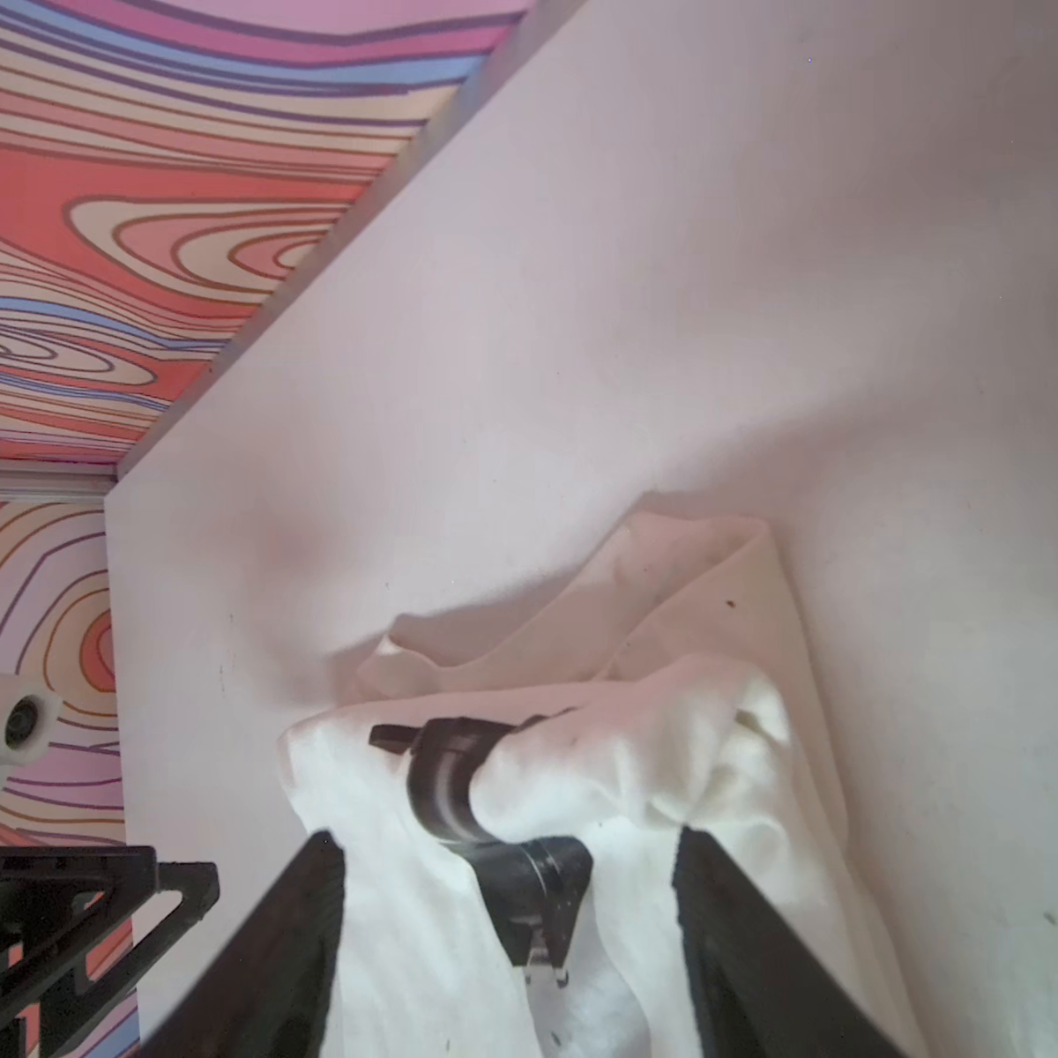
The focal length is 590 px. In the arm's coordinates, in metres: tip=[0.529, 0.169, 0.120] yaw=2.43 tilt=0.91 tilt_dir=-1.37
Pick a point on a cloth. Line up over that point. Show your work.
Cloth: pixel (604, 778)
Spot straight below the gripper: (660, 778)
Offset right in the picture ≈ -0.012 m
Offset up in the picture ≈ -0.003 m
Picture right, in the arm's axes = (cos(yaw), sin(yaw)) = (cos(2.43), sin(2.43)) = (-0.757, 0.653)
Picture up, in the arm's axes = (-sin(yaw), cos(yaw)) = (-0.653, -0.757)
Move = offset right × picture right + offset up × picture up = -0.012 × (-0.757, 0.653) + (-0.003) × (-0.653, -0.757) = (0.011, -0.006) m
Target = tip + move = (0.529, 0.169) + (0.011, -0.006) = (0.540, 0.163) m
Distance to move = √(0.011² + (-0.006)²) = 0.013 m
Lined up before moving (within 0.02 m)? 0.013 < 0.02, so yes
